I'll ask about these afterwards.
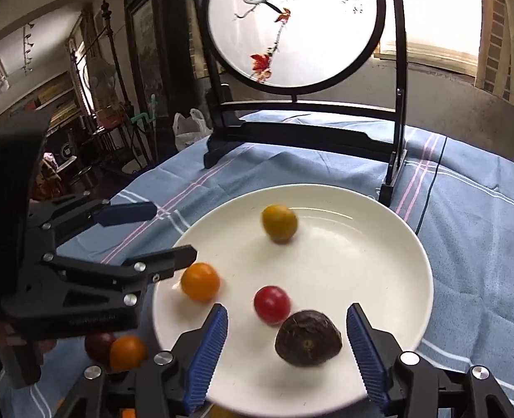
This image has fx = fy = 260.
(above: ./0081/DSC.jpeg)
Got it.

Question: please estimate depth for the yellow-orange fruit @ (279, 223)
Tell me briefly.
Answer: 26.5 centimetres, roughly.

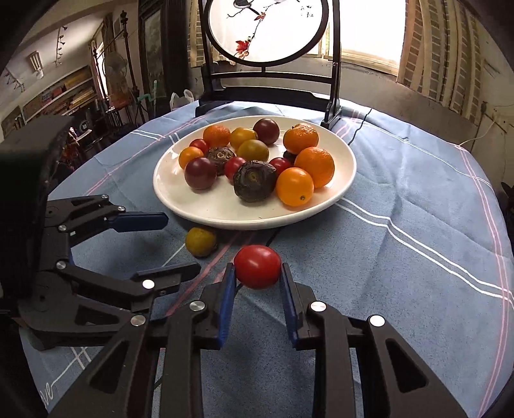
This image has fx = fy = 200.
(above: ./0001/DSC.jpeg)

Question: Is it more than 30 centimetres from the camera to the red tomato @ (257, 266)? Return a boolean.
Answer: false

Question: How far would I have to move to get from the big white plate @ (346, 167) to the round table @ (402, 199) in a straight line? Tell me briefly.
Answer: Around 9.4 centimetres, point to point.

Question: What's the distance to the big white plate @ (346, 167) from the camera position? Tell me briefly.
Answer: Estimated at 21.3 centimetres.

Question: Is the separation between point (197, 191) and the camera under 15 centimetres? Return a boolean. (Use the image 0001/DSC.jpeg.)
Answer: false

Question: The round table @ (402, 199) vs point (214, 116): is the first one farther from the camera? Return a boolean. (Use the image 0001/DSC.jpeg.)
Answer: false

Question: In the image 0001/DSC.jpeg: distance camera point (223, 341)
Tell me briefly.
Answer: The depth is 6.7 centimetres.

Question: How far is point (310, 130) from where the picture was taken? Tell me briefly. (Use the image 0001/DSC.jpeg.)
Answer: 20.9 centimetres.

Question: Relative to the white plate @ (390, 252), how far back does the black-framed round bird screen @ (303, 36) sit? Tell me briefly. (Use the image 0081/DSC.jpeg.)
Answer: Around 9.1 centimetres, I think.

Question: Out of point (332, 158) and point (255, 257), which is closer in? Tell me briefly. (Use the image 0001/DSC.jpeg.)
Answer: Point (255, 257) is in front.

